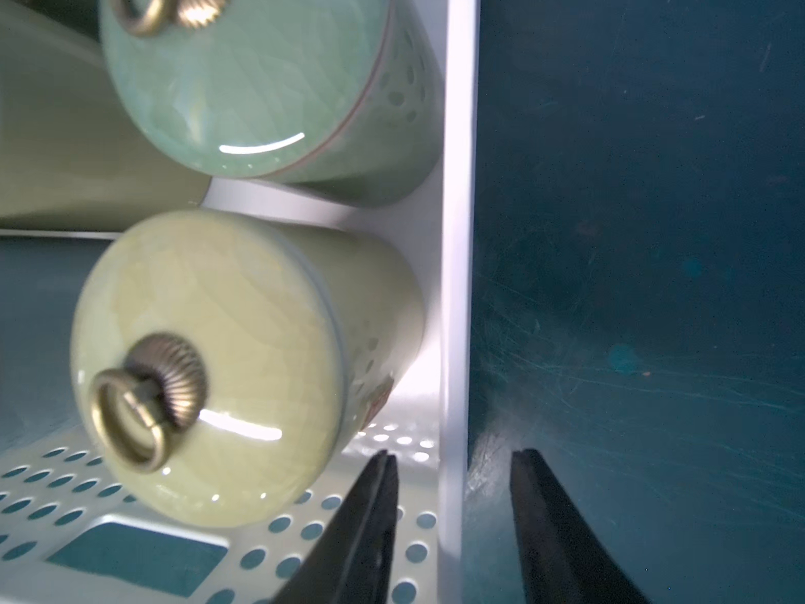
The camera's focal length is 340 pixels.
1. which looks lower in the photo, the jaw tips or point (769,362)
The jaw tips.
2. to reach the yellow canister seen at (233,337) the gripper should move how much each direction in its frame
5.0 centimeters to the left; 4.2 centimeters up; 0.3 centimeters forward.
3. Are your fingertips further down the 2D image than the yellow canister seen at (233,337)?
Yes.
